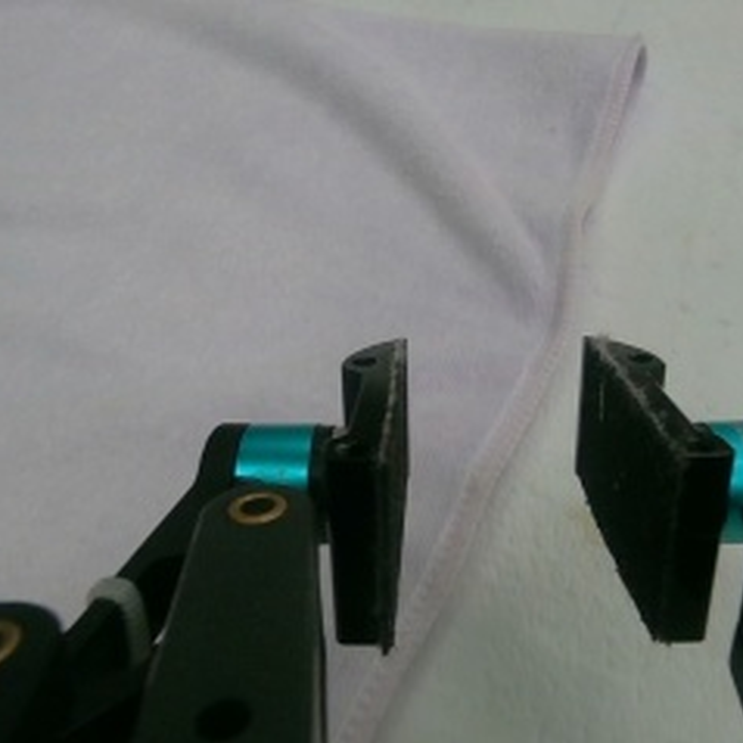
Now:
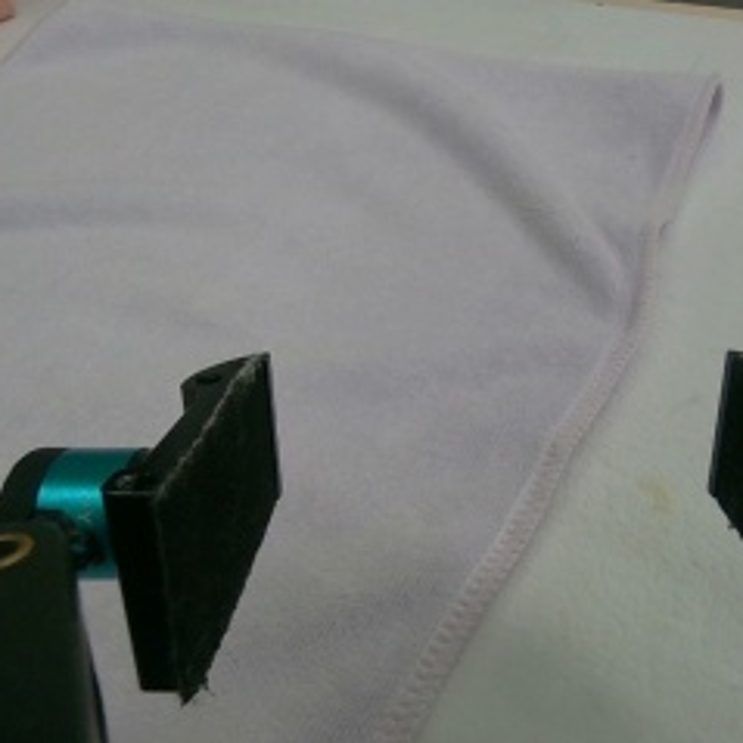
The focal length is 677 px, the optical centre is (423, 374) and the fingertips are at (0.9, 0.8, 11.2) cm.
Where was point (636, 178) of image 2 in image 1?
[558, 156]
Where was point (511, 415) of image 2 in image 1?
[427, 443]
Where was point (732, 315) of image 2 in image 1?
[662, 309]
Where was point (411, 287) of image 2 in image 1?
[315, 295]
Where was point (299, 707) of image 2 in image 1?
out of view
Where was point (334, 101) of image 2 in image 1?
[225, 72]
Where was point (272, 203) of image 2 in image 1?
[155, 199]
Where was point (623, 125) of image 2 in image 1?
[542, 95]
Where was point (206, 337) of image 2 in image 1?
[81, 366]
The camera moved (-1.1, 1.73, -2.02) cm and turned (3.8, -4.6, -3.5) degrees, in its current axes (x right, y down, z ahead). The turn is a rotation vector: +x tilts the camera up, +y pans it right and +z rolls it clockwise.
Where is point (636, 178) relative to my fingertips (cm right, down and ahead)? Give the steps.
In image 1: (558, 156)
Lens distortion: small
With the camera's turn undone = (558, 156) rotated by (-3.8, 4.6, 3.5) degrees = (624, 211)
Parallax in y = 211 - 178 = 33 px
Pixels from centre = 211 - 374 = -163 px
Depth = (focal length · move down - pixels from centre · move ahead) / parallax = (677 · 1.73 - (-163) · (-2.02)) / 33 = (1171.21 - 329.26) / 33 = 841.95 / 33 = 25.5 cm
Right of the camera = (x - centre x) · depth / focal length = (636 - 423) · 25.5 / 677 = 8.0 cm
Down from the camera = (y - centre y) · depth / focal length = (178 - 374) · 25.5 / 677 = -7.4 cm
Offset = (right, down, depth) - fingertips = (8.0, -7.4, 25.5) - (0.9, 0.8, 11.2) = (7.1, -8.2, 14.3) cm
Is that point where the fingertips would close? no
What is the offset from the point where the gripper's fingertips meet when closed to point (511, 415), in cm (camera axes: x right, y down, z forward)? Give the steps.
In image 1: (427, 443)
Lens distortion: small
With the camera's turn undone = (427, 443) rotated by (-3.8, 4.6, 3.5) degrees = (476, 491)
Parallax in y = 491 - 415 = 76 px
Pixels from centre = 491 - 374 = 117 px
Depth = (focal length · move down - pixels from centre · move ahead) / parallax = (677 · 1.73 - 117 · (-2.02)) / 76 = (1171.21 - (-236.34)) / 76 = 1407.55 / 76 = 18.5 cm
Right of the camera = (x - centre x) · depth / focal length = (511 - 423) · 18.5 / 677 = 2.4 cm
Down from the camera = (y - centre y) · depth / focal length = (415 - 374) · 18.5 / 677 = 1.1 cm
Offset = (right, down, depth) - fingertips = (2.4, 1.1, 18.5) - (0.9, 0.8, 11.2) = (1.5, 0.3, 7.3) cm
Is that point where the fingertips would close? no
